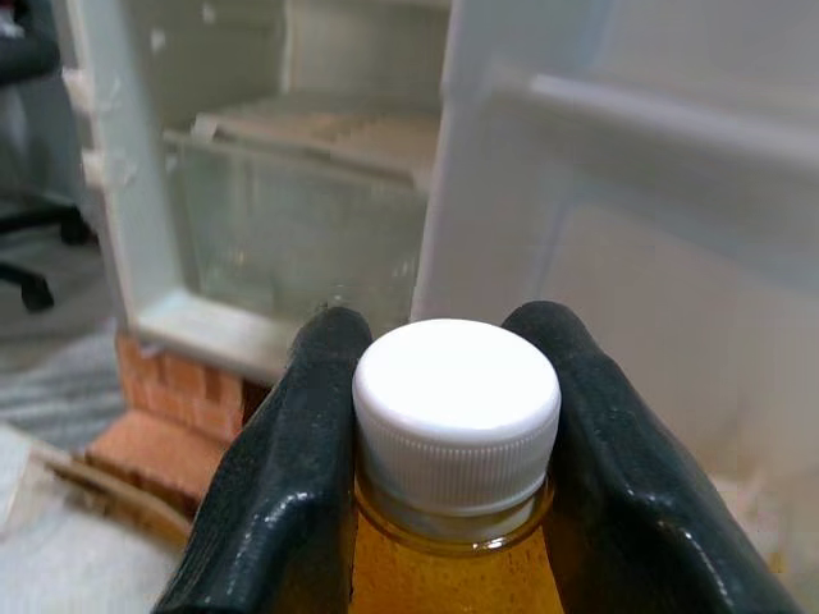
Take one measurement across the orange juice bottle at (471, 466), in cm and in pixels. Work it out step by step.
Actual size ≈ 2.4 cm
Endpoints: (357, 466), (547, 466)
Apparent size = 547 - 357 = 190 px
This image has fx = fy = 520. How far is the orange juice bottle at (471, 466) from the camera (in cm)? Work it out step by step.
Distance from the camera = focal length · actual size / apparent size = 520 · 2.4 / 190 = 6.6 cm
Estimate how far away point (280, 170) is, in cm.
56.9
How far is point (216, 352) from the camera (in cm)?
62.7
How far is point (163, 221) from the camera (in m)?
0.634
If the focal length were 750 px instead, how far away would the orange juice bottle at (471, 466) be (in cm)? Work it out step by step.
Distance from the camera = focal length · actual size / apparent size = 750 · 2.4 / 190 = 9.5 cm
